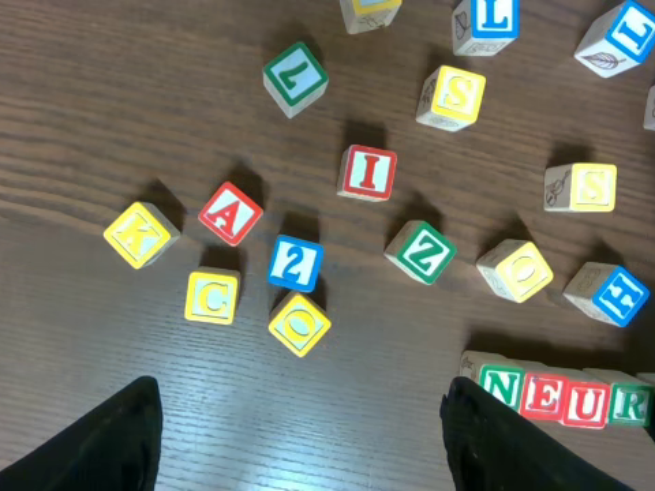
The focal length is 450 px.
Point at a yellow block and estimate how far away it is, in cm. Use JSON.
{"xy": [300, 325], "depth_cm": 27.6}
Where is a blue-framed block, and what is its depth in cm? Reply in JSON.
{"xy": [288, 281], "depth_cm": 27.3}
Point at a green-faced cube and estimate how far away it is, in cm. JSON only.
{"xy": [294, 75], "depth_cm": 26.7}
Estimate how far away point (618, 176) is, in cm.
31.4
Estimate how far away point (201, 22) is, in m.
0.291
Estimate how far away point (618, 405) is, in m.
0.291
